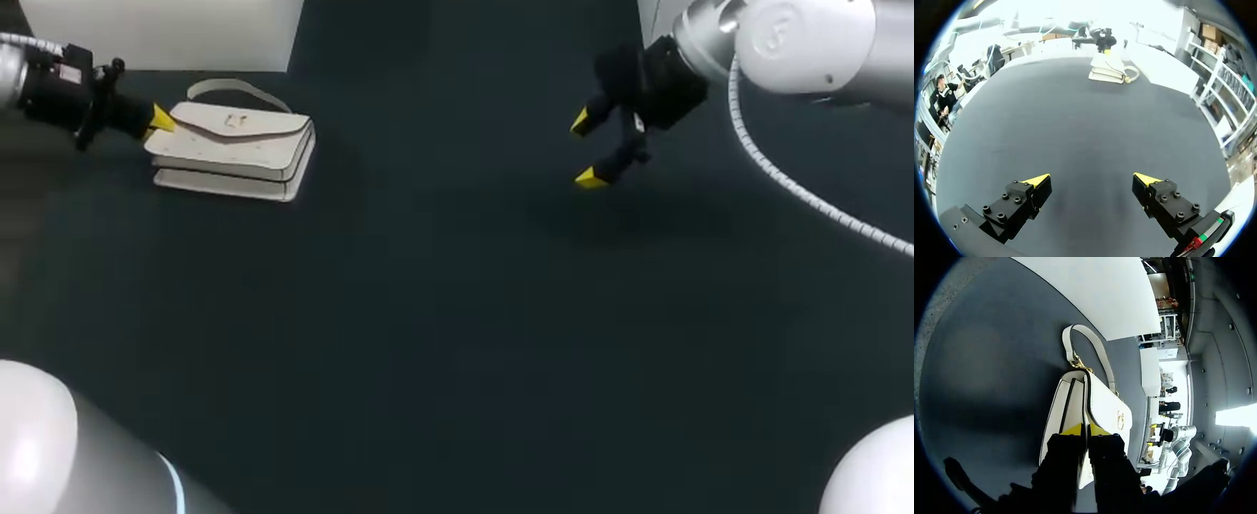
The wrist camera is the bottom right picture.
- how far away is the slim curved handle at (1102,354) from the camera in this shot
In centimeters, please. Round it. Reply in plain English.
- Looking through the camera, the slim curved handle at (1102,354) is about 25 cm away.
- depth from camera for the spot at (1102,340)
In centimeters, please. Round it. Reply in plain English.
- The spot at (1102,340) sits 27 cm from the camera.
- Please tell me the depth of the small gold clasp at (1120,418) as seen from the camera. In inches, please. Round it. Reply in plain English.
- Seen from the camera, the small gold clasp at (1120,418) lies at a depth of 7 in.
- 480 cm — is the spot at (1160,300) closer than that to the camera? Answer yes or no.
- yes
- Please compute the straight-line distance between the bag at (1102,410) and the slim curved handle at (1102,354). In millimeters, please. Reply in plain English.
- In the real scene, the bag at (1102,410) and the slim curved handle at (1102,354) are separated by 151 mm, point to point.
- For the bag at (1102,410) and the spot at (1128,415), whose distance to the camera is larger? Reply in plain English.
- Of the bag at (1102,410) and the spot at (1128,415), the one farther from the camera is the spot at (1128,415).
